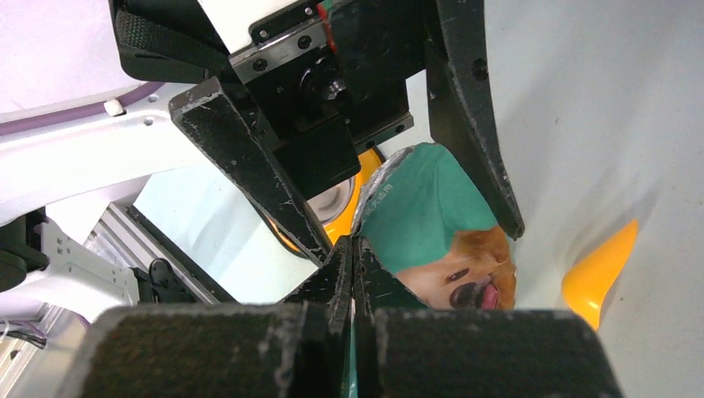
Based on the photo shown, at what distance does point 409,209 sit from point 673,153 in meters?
0.44

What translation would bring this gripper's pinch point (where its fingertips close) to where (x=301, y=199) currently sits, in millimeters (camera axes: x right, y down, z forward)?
(-23, -18, 7)

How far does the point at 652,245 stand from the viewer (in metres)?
0.40

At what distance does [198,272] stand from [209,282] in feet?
0.10

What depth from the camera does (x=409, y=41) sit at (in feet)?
0.51

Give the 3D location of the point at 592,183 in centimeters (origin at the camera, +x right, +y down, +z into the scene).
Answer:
(29.5, -2.1, 43.9)

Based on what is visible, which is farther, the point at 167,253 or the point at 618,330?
the point at 167,253

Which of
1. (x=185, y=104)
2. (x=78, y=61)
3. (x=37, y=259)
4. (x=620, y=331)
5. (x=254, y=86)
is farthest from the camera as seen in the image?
(x=78, y=61)

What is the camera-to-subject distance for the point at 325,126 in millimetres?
173

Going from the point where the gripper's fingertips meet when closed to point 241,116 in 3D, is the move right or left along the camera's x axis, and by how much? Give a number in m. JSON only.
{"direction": "left", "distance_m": 0.042}

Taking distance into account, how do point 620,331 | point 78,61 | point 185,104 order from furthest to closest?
point 78,61 → point 620,331 → point 185,104

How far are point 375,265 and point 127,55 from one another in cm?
17.4

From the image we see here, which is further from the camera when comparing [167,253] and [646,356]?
[167,253]

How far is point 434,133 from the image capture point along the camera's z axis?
0.19m

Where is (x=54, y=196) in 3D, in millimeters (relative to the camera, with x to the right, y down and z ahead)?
(-206, -3, 242)

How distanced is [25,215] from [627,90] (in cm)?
66.6

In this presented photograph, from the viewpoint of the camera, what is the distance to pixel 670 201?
1.330 feet

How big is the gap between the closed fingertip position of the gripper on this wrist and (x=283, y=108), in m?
0.07

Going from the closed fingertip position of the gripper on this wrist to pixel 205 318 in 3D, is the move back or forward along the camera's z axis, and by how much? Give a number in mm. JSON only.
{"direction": "back", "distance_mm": 116}

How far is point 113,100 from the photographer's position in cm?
23.1

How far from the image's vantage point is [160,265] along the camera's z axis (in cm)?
62.0

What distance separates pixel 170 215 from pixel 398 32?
661mm

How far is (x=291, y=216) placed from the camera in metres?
0.15

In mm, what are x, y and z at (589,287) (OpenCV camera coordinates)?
(245, 91, 369)

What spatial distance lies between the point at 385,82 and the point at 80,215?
0.81m

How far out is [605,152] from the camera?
0.44m

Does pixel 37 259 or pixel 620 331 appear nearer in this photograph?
pixel 37 259
